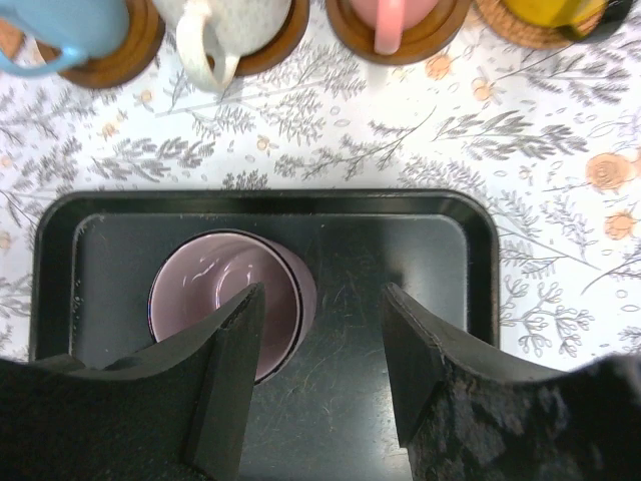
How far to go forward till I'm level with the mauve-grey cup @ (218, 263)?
Roughly 7.8 cm.
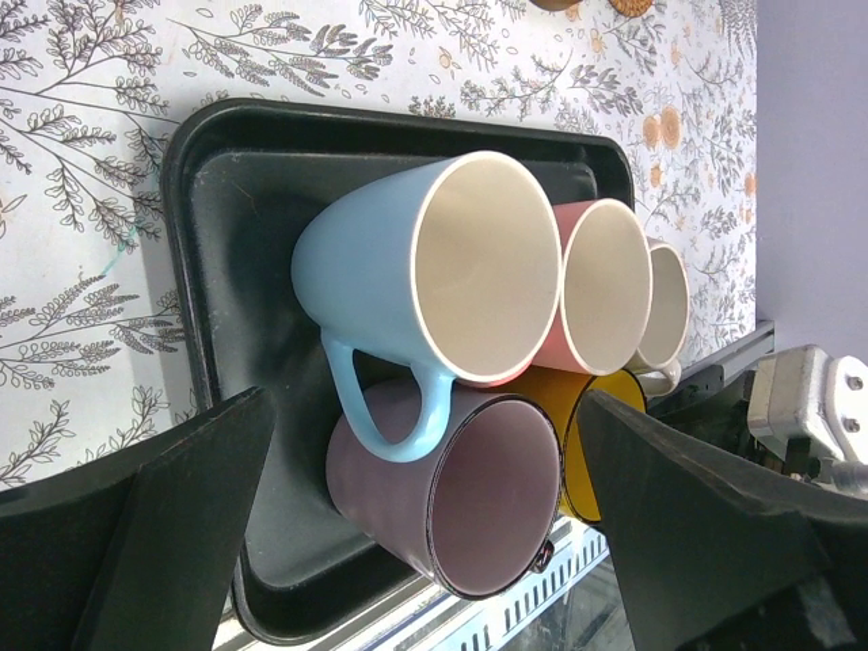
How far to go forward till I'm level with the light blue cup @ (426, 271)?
Roughly 9.9 cm.
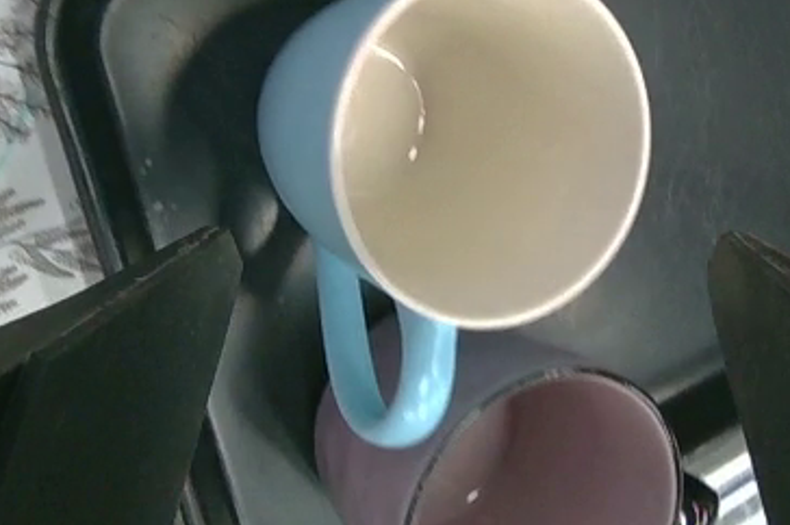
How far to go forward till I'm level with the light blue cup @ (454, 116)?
Roughly 9.5 cm.
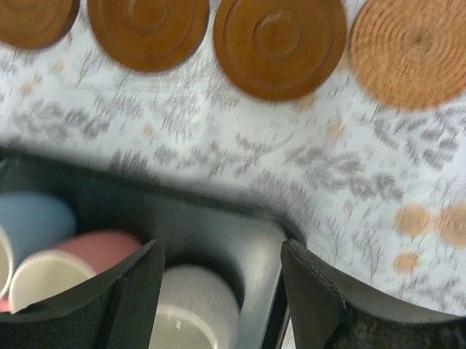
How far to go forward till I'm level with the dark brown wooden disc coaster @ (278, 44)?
Roughly 19.7 cm.
